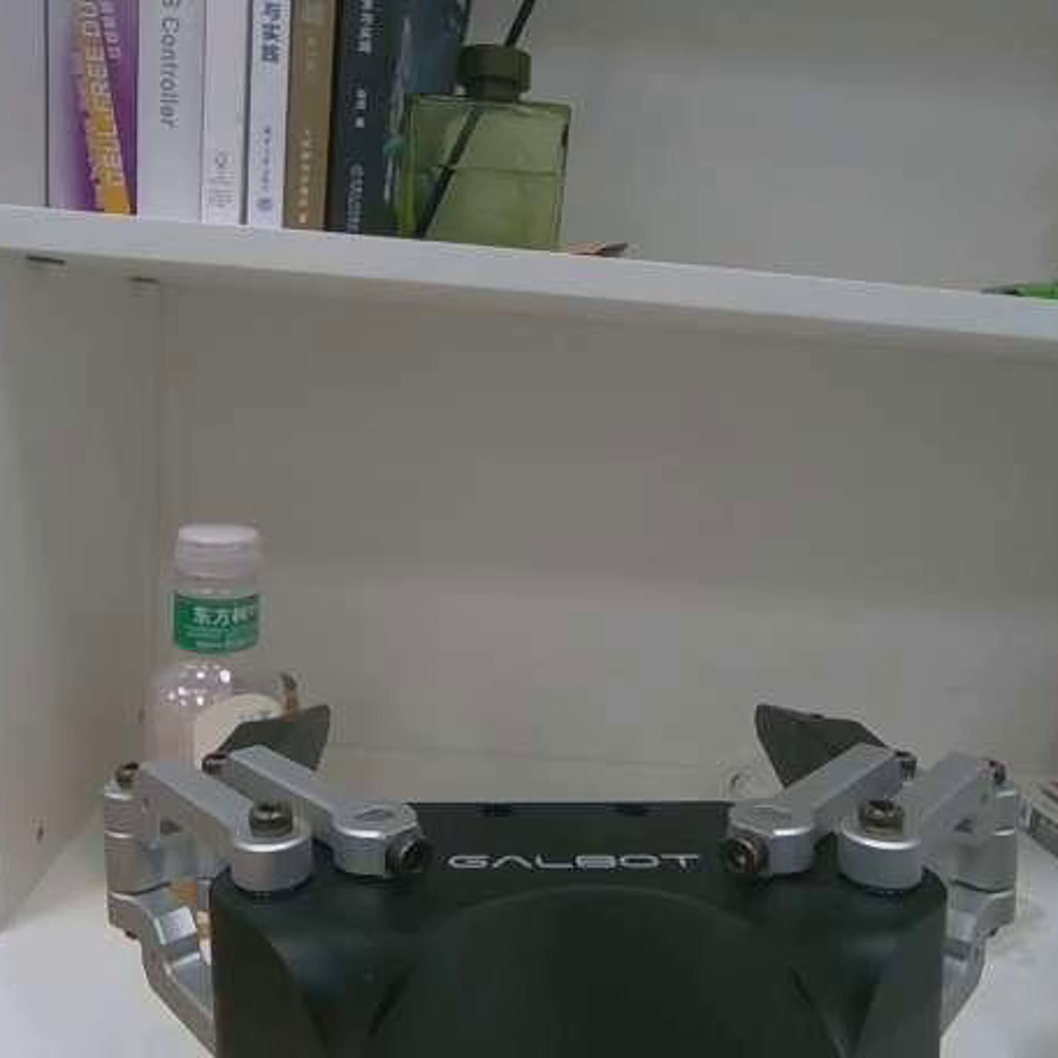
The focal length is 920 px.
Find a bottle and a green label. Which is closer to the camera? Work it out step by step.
Bottle: at (486, 147), depth ~ 49.8 cm
Green label: at (212, 627), depth ~ 43.8 cm
Depths: 43.8 < 49.8
Closer: green label
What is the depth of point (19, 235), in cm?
39.0
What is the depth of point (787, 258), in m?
0.636
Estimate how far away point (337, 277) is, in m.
0.405
